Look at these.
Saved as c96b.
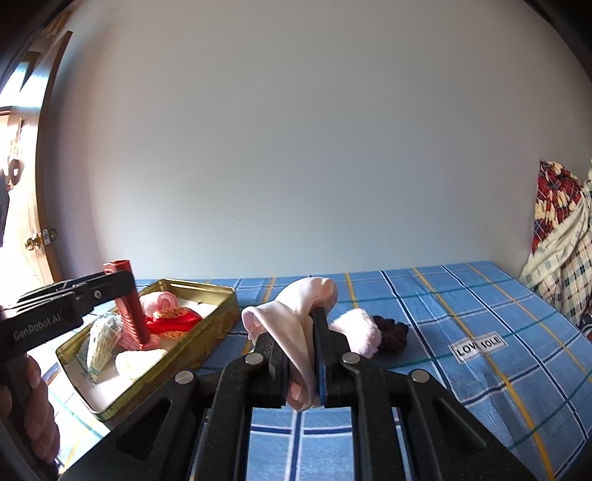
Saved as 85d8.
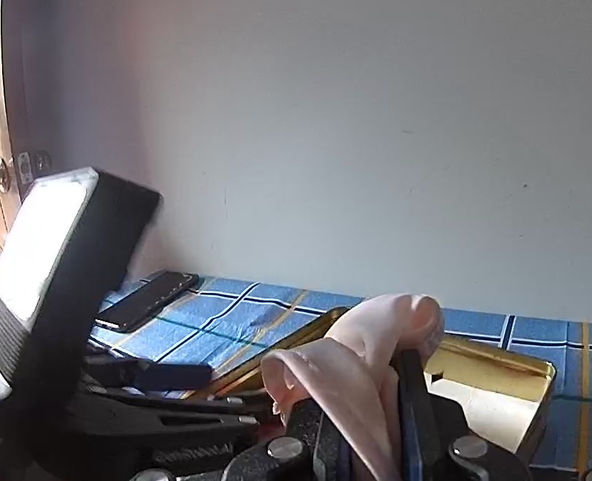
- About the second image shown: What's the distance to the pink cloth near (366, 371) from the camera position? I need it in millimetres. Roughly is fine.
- 103 mm.
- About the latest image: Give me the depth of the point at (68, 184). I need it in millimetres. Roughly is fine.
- 131 mm.
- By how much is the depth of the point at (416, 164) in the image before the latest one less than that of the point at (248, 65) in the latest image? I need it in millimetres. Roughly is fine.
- 74 mm.
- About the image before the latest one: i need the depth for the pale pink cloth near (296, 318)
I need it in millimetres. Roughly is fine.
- 106 mm.
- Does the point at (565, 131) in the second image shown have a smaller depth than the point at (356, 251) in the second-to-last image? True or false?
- True.
